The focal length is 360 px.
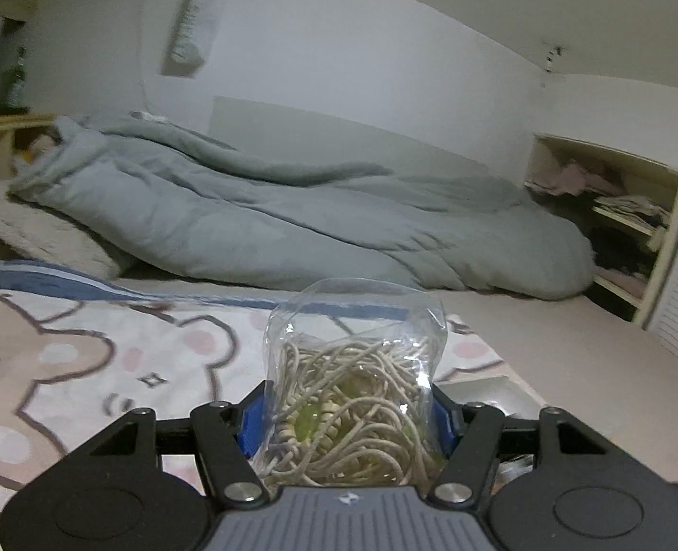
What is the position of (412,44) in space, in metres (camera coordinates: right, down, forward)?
(0.277, -0.906, 1.155)

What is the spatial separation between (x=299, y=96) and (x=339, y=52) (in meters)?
0.22

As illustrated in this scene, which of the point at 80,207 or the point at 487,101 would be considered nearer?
the point at 80,207

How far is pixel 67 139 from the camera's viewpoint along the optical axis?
504mm

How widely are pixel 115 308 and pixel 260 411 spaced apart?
0.49m

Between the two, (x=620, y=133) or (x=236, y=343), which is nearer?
(x=236, y=343)

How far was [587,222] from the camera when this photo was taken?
129.8cm

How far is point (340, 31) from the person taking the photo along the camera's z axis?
3.511 ft

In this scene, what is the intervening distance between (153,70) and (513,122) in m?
1.50

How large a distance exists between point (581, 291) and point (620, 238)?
0.42m

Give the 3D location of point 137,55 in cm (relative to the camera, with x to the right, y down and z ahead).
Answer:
(-68.0, -76.0, 89.3)

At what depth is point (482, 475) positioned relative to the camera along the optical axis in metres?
0.06

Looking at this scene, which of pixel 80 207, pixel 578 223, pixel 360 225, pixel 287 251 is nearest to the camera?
pixel 80 207

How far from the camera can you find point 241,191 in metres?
0.83

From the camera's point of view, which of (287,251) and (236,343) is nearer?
(236,343)

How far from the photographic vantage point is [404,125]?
129.2 cm

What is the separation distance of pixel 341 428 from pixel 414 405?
27 millimetres

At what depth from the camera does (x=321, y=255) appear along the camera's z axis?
0.78m

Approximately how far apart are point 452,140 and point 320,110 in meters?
0.57

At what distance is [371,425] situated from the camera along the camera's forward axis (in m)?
0.11

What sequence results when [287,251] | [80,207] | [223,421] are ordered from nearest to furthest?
[223,421], [80,207], [287,251]

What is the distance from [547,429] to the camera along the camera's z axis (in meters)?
0.08

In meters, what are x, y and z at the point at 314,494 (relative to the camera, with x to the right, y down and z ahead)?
(-0.005, 0.041, 0.057)
